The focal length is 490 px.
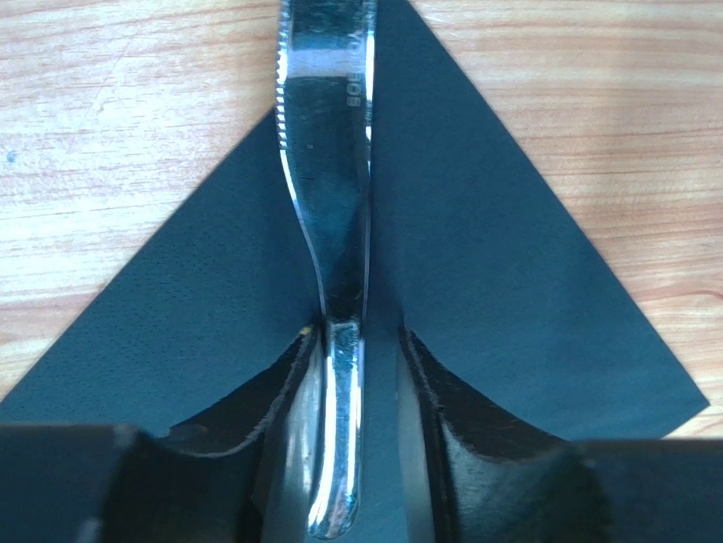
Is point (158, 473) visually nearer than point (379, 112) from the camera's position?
Yes

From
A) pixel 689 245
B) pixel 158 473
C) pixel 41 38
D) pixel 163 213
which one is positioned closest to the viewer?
pixel 158 473

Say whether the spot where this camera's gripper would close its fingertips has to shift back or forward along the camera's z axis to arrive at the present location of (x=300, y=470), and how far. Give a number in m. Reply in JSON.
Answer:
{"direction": "back", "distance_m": 0.050}

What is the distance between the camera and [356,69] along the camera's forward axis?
0.111 meters

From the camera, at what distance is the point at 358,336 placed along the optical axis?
5.81 inches

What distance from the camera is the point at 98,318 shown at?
0.457 feet

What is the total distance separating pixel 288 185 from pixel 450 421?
0.073 m

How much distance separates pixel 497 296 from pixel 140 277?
10.6 centimetres

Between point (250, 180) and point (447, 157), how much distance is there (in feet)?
0.171

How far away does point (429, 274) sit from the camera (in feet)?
0.482

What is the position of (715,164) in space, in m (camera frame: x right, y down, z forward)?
(0.105, -0.032, 0.144)

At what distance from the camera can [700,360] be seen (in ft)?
0.602

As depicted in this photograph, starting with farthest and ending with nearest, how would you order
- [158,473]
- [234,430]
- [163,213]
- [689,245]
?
[689,245], [163,213], [234,430], [158,473]

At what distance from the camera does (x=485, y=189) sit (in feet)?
0.447

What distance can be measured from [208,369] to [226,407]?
2.84 inches

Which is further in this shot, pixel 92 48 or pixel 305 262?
pixel 305 262

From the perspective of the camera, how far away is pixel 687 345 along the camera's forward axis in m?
0.179

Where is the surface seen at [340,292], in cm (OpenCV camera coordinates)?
(-0.6, 0.6, 13.9)

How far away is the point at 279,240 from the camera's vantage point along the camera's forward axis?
0.135 m

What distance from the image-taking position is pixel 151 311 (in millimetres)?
141

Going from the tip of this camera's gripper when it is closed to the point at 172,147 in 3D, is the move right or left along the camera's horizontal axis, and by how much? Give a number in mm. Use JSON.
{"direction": "left", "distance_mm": 46}

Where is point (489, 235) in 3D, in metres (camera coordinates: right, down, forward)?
(0.037, -0.010, 0.143)

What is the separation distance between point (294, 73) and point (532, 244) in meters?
0.085

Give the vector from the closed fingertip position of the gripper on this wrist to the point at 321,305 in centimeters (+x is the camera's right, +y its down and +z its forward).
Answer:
(-1.1, -1.0, -0.5)

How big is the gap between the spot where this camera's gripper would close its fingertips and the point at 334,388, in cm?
1.9

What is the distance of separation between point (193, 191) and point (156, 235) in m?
0.016

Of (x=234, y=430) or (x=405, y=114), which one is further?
(x=405, y=114)
